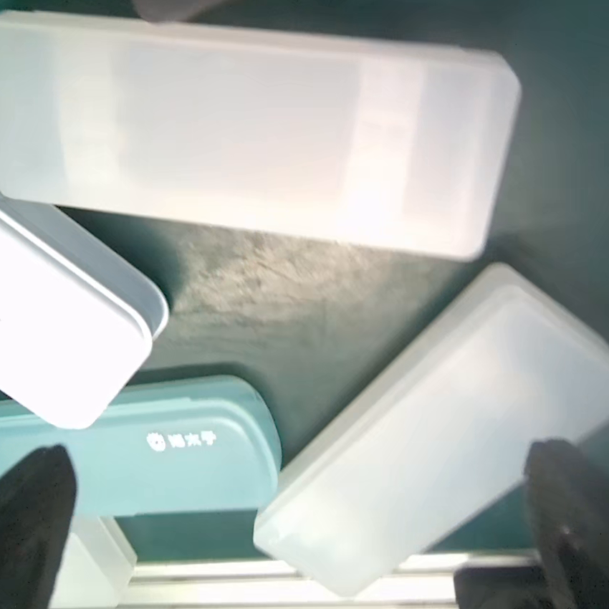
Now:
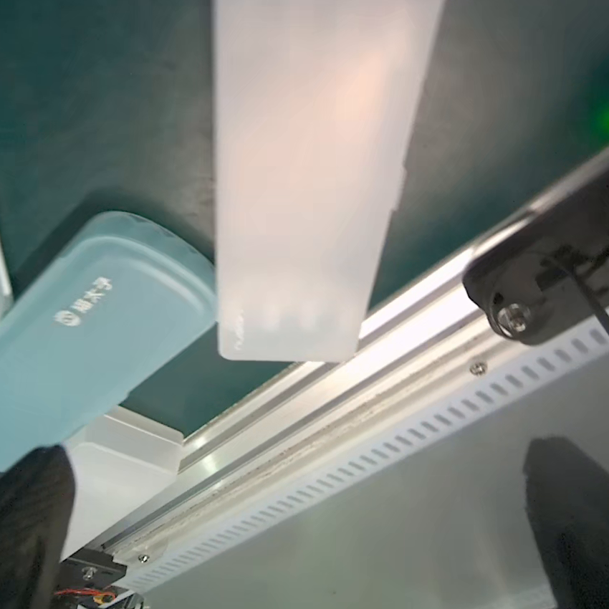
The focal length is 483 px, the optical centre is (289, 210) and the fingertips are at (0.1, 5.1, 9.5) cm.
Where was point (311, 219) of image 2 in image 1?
[388, 483]
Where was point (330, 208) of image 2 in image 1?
[407, 484]
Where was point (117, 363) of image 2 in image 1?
[154, 490]
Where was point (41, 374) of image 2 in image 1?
[91, 463]
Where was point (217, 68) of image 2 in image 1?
[418, 362]
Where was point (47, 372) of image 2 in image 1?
[97, 465]
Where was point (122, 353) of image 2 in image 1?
[167, 487]
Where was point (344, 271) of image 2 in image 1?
[387, 535]
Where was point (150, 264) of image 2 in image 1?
[250, 440]
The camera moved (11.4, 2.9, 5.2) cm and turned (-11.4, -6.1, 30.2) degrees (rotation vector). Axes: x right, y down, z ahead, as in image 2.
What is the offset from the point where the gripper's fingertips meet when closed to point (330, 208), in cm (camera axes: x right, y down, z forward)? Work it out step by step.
Match in image 1: (407, 484)
Lens distortion: small
Without the rotation = (407, 484) rotated by (11.4, 6.1, -30.2) degrees = (546, 278)
Disparity in x = 546 − 330 = 216 px
Pixels from centre = 546 − 289 = 257 px
Depth = (focal length × move right − pixels from centre × move ahead) / disparity = (483 × 11.4 − 257 × 5.2) / 216 = (5506.2 − 1336.4) / 216 = 4169.8 / 216 = 19.3 cm
Right of the camera = (x − centre x) × depth / focal length = (330 − 289) × 19.3 / 483 = 1.6 cm
Down from the camera = (y − centre y) × depth / focal length = (208 − 210) × 19.3 / 483 = -0.1 cm
Offset = (right, down, depth) − fingertips = (1.6, -0.1, 19.3) − (0.1, 5.1, 9.5) = (1.5, -5.2, 9.8) cm
Between the fingers? no
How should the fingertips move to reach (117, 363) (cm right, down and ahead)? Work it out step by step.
Match in image 1: (154, 490)
Lens distortion: small
Without the rotation = (154, 490) rotated by (11.4, 6.1, -30.2) degrees = (334, 389)
Disparity in x = 334 − 117 = 217 px
Pixels from centre = 334 − 289 = 45 px
Depth = (focal length × move right − pixels from centre × move ahead) / disparity = (483 × 11.4 − 45 × 5.2) / 217 = (5506.2 − 234) / 217 = 5272.2 / 217 = 24.3 cm
Right of the camera ≈ -8.7 cm
Down from the camera ≈ 7.2 cm
Offset = (right, down, depth) − fingertips = (-8.7, 7.2, 24.3) − (0.1, 5.1, 9.5) = (-8.8, 2.1, 14.8) cm
Between the fingers? no
